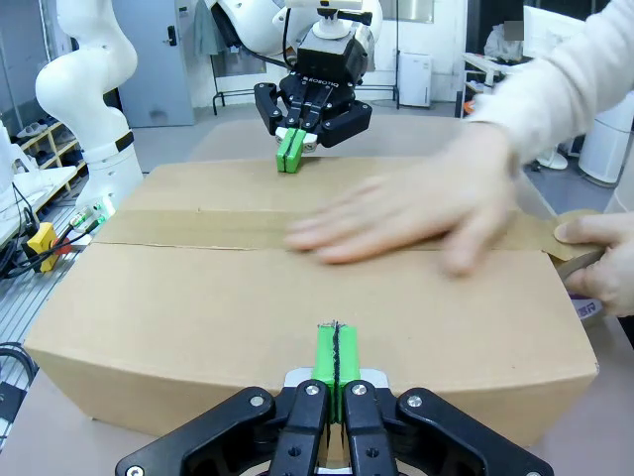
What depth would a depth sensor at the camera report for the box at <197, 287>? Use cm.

20.7 centimetres

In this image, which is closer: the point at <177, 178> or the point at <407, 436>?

the point at <407, 436>

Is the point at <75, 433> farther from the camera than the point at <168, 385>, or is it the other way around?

the point at <75, 433>

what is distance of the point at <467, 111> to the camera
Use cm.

275.5 centimetres

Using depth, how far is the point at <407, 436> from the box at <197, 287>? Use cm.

15.5 centimetres

